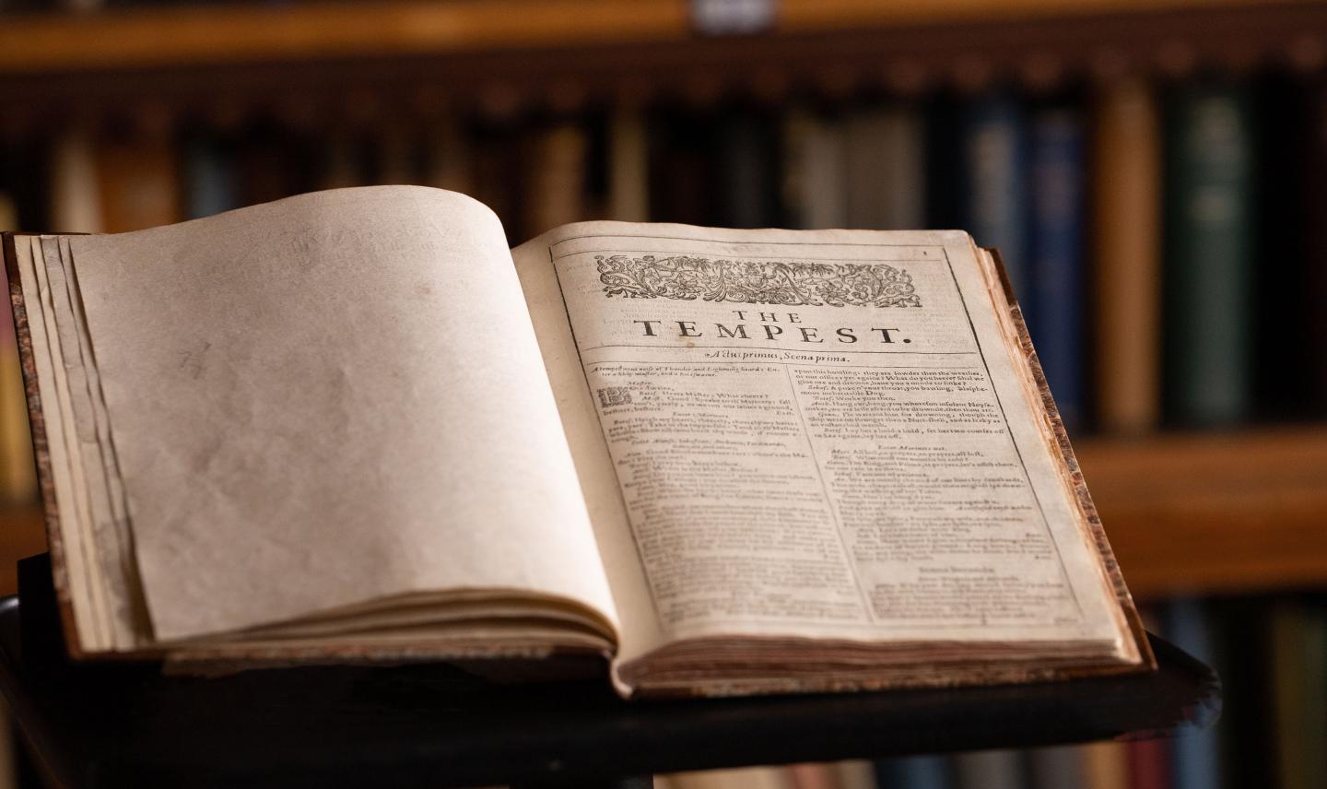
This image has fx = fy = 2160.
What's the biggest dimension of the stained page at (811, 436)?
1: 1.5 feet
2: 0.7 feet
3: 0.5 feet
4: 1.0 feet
4: 1.0 feet
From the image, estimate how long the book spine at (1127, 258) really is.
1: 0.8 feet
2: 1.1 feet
1: 0.8 feet
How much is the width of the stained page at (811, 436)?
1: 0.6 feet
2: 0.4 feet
1: 0.6 feet
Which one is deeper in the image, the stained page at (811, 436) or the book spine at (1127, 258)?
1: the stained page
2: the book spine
2: the book spine
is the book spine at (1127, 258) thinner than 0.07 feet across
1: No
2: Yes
1: No
